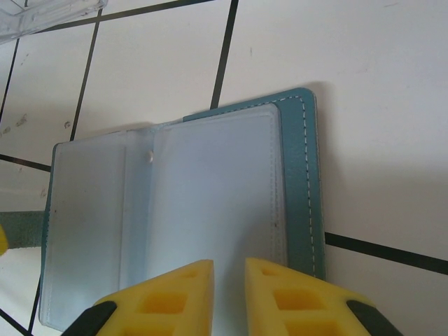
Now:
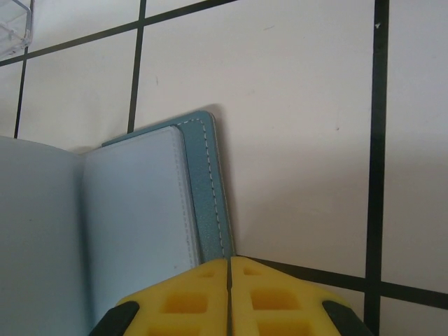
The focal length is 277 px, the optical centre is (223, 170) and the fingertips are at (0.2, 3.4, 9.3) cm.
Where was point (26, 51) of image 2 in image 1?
[99, 13]
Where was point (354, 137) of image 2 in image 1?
out of view
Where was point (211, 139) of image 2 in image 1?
[311, 119]
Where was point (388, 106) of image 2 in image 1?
out of view
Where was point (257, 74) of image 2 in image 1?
[371, 53]
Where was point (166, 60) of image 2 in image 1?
[264, 31]
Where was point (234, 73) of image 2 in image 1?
[344, 51]
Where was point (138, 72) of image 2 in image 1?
[229, 42]
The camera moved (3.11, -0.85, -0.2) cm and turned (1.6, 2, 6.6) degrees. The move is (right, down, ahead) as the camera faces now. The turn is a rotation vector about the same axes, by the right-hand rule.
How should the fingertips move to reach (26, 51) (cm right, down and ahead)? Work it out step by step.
In image 1: (99, 13)
Lens distortion: small
With the camera's turn undone = (99, 13) rotated by (-1.6, -2, -6.6) degrees = (72, 36)
Disparity in x = 72 - 26 = 46 px
Pixels from centre = 72 - 223 = -151 px
Depth = (focal length × move right - pixels from centre × move ahead) / disparity = (277 × 3.11 - (-151) × (-0.2)) / 46 = (861.47 - 30.2) / 46 = 831.27 / 46 = 18.1 cm
Right of the camera ≈ -13.1 cm
Down from the camera ≈ -7.9 cm
From the fingertips = (right, down, depth) - fingertips = (-13.1, -7.9, 18.1) - (0.2, 3.4, 9.3) = (-13.3, -11.3, 8.8) cm
Would the fingertips close on that exact spot? no
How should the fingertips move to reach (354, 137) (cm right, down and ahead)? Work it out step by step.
In image 1: out of view, so can't triangulate
Depth ≈ 8.3 cm
Right of the camera = (x - centre x) × depth / focal length = (354 - 223) × 8.3 / 277 = 3.9 cm
Down from the camera = (y - centre y) × depth / focal length = (137 - 170) × 8.3 / 277 = -1.0 cm
From the fingertips = (right, down, depth) - fingertips = (3.9, -1.0, 8.3) - (0.2, 3.4, 9.3) = (3.7, -4.4, -1.0) cm
Would the fingertips close on that exact spot? no
